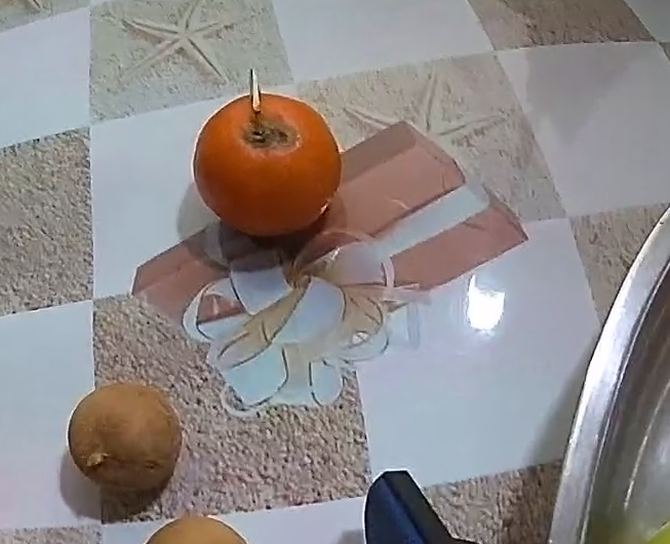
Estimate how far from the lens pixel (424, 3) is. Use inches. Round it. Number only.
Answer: 8
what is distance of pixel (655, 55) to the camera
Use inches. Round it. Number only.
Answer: 8
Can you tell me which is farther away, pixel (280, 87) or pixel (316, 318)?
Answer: pixel (280, 87)
